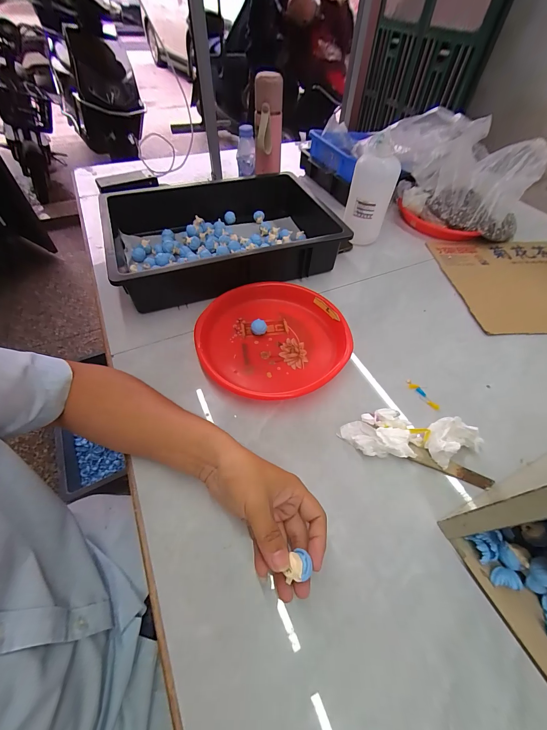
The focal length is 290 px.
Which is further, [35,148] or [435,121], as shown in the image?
[35,148]

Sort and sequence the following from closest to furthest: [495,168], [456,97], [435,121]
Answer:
[495,168] → [435,121] → [456,97]

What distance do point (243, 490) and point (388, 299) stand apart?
47.9cm

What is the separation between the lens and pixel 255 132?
2.327 ft

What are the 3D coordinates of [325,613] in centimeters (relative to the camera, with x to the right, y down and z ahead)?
(5.2, 25.1, 29.4)

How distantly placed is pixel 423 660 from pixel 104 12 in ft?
9.684

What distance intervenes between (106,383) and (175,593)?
0.811 feet

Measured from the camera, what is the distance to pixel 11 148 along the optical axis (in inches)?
76.71

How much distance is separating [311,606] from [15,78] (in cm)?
284.1

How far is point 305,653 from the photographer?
0.274m

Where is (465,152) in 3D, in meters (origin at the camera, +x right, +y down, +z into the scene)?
(0.473, -0.524, 0.717)

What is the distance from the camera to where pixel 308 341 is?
51.5 cm

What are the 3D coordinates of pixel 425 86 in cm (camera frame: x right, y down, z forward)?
(94.4, -172.7, 180.2)

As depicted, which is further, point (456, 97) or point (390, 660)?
point (456, 97)

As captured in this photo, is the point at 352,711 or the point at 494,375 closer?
the point at 352,711

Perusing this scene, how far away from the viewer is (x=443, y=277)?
0.634 m

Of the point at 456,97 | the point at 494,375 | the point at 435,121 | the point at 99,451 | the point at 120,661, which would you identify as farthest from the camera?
the point at 456,97

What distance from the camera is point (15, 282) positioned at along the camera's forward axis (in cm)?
166.2

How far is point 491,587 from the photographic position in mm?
303

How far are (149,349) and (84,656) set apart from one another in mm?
382

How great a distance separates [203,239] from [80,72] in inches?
81.21

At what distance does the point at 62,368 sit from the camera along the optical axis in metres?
0.364

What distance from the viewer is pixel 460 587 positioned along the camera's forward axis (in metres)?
0.311
